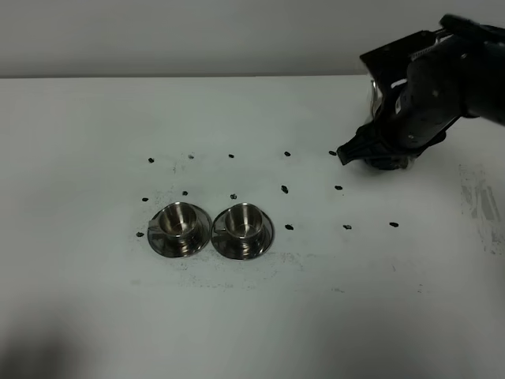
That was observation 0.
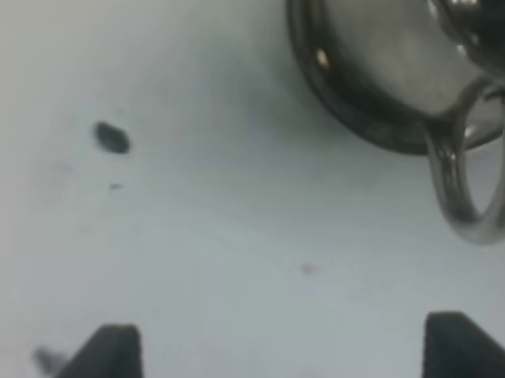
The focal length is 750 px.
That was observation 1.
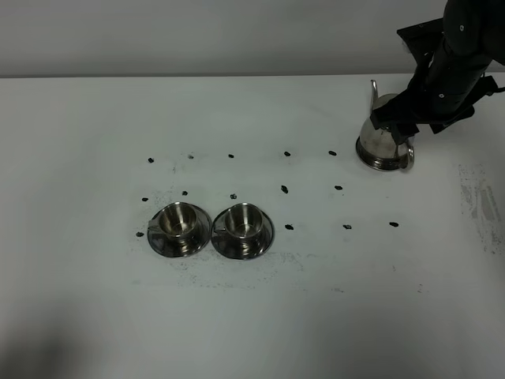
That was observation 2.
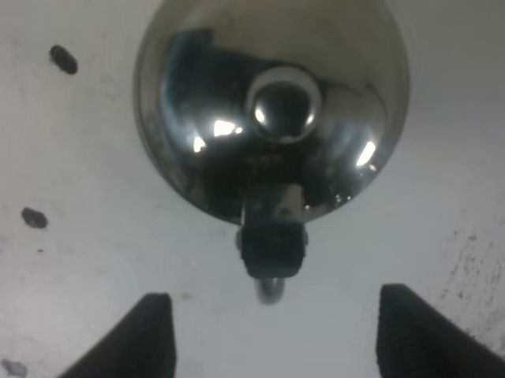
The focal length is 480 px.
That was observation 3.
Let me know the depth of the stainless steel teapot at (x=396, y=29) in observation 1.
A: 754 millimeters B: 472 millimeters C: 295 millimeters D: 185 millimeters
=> D
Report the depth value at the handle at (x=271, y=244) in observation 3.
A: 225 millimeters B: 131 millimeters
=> B
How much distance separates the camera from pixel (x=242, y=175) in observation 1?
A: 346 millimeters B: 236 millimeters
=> B
